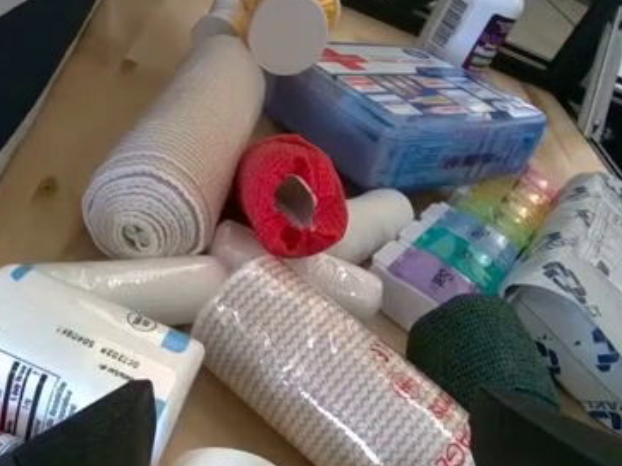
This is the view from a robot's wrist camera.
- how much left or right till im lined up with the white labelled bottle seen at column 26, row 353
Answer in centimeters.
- Left by 7.0 cm.
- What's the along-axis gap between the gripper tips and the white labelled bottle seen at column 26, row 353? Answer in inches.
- Approximately 1.2 in.
